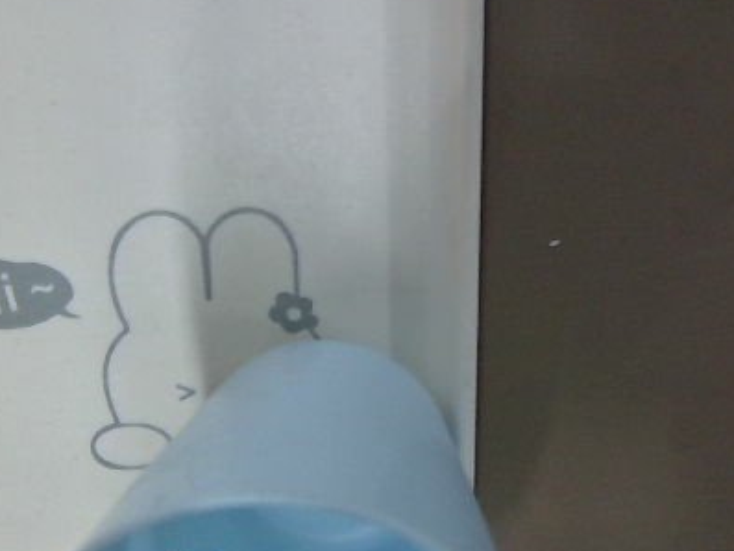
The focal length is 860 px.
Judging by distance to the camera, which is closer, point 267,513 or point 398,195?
point 398,195

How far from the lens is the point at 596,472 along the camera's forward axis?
0.20m

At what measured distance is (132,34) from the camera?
176mm

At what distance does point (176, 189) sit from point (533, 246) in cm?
7.9

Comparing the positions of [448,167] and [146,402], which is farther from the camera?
[146,402]

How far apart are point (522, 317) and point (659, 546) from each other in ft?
0.23

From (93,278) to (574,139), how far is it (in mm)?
109

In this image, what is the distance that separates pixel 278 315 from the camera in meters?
0.19

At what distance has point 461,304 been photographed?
189mm

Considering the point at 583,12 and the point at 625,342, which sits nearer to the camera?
the point at 583,12

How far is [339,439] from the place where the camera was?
5.42 inches

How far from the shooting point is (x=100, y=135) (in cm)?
18.3

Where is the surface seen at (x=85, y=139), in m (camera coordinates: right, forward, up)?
(-0.059, 0.184, 0.029)

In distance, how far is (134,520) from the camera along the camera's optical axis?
0.12m

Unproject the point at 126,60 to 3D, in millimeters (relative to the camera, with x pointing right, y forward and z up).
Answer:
(-49, 178, 44)

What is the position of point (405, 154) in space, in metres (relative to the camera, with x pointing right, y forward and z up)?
(0.008, 0.181, 0.026)

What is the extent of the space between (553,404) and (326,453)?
0.09 metres

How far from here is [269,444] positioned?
0.439 feet

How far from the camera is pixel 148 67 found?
178 mm

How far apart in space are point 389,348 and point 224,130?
0.197 feet

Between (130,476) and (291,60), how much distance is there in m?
0.10
